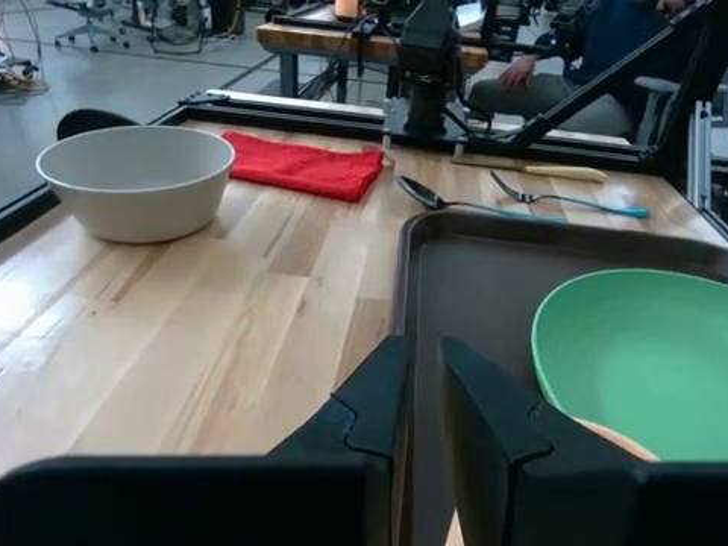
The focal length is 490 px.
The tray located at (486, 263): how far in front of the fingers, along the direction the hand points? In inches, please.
About 14.3 in along the axis.
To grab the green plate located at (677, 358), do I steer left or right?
Confirmed: right.
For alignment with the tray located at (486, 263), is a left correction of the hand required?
Nope.
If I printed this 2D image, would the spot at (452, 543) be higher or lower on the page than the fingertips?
In the 2D image, the spot at (452, 543) appears lower than the fingertips.
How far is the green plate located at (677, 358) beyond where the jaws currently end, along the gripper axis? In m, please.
0.234 m from the fingertips.
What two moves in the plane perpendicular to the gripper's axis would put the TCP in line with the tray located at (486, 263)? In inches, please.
The alignment correction needed for the tray located at (486, 263) in the gripper's own frame is 3.6 in right and 3.8 in down.
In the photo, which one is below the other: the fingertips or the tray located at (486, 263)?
In the photo, the fingertips are below the tray located at (486, 263).
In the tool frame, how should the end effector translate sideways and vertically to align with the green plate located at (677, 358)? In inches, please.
The gripper should go 8.4 in right and 5.1 in down.
